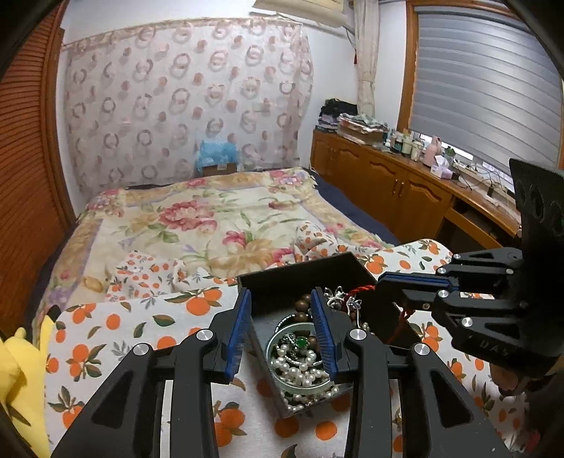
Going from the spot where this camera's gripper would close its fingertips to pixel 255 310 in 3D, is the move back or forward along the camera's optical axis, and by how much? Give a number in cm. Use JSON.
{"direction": "forward", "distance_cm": 8.3}

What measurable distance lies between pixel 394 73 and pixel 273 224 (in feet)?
6.088

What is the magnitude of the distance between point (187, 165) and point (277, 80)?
1.130m

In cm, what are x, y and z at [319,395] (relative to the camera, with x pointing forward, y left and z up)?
(14.3, -3.1, -12.8)

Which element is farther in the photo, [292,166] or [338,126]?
[292,166]

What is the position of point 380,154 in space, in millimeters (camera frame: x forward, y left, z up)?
(1384, -722, 624)

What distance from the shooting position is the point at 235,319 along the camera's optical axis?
9.2 cm

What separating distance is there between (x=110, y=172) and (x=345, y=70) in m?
2.520

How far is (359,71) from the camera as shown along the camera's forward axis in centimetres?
152.6

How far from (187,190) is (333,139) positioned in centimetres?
139.6

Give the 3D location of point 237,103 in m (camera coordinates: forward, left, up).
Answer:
(1.607, 0.390, 1.202)

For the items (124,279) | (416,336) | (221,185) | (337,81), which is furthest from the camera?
(337,81)

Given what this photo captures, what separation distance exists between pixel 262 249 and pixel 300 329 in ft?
1.829

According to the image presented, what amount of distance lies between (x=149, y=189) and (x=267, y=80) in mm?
1390

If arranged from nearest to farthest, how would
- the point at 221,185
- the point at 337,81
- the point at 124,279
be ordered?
the point at 124,279, the point at 221,185, the point at 337,81

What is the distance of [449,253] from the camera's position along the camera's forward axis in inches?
13.63

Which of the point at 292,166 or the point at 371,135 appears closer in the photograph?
the point at 371,135

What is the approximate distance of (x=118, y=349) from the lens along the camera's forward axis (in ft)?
0.518

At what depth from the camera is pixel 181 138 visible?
158.0 cm

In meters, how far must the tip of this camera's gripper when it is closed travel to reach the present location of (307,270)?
0.092

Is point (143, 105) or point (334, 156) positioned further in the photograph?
point (334, 156)

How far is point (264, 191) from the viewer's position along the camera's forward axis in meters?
1.171

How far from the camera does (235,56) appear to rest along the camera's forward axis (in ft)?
4.351

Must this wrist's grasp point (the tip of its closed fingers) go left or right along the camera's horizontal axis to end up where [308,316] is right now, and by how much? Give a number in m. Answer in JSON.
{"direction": "right", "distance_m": 0.027}

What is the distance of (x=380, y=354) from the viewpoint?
65 millimetres

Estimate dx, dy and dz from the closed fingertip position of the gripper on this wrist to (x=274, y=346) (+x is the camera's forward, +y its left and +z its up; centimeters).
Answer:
(4.8, 0.7, -6.1)

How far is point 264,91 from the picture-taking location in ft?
5.270
